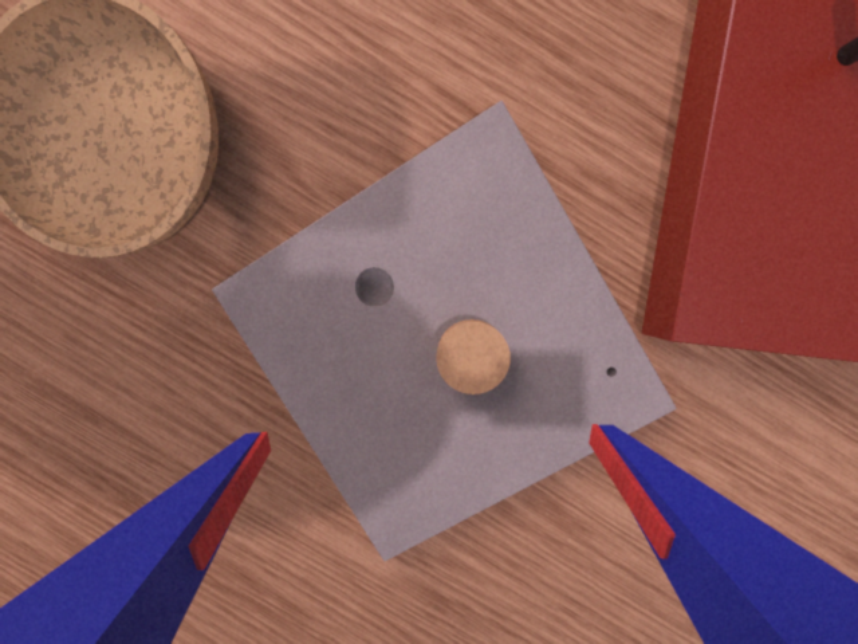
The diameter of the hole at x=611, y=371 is 0.4 centimeters.
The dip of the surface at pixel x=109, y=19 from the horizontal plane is 57 degrees.
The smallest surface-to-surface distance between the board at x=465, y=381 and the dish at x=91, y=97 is 2.6 centimeters.
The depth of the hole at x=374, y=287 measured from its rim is 0.6 centimeters.
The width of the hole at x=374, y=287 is 1.6 centimeters.
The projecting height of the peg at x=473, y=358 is 0.9 centimeters.
